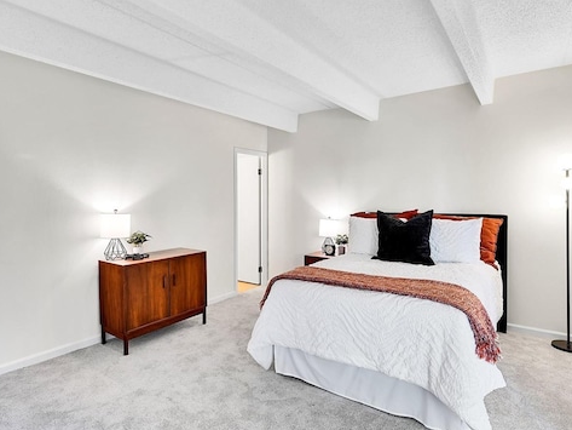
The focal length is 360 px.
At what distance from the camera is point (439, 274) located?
9.15 feet

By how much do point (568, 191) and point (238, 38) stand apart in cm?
318

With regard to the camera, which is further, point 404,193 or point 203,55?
point 404,193

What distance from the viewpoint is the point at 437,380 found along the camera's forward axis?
199cm

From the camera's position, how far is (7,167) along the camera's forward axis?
2798 mm

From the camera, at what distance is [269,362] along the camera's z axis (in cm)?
280

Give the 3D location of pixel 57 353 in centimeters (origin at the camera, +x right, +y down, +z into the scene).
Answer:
(-195, 117, 312)

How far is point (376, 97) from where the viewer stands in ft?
14.0

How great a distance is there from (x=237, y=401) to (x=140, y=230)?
209 centimetres

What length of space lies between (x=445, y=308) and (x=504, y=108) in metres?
2.55

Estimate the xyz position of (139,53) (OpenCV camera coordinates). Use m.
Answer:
(-1.25, -1.37, 3.07)

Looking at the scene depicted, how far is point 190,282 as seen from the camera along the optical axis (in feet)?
12.3

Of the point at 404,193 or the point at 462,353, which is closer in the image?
the point at 462,353

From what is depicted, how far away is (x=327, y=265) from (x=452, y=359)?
138cm

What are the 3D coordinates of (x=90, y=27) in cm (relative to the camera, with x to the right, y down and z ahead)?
(-135, -129, 248)

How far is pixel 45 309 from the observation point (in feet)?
10.0

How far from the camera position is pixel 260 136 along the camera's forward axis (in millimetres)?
5327

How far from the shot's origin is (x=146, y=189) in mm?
3812

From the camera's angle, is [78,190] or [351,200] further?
[351,200]

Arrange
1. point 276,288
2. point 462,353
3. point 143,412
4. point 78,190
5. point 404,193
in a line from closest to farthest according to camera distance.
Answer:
point 462,353
point 143,412
point 276,288
point 78,190
point 404,193

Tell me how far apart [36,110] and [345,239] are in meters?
3.36

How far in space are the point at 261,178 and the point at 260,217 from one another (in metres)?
0.58

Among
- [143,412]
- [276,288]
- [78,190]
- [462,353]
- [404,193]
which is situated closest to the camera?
[462,353]
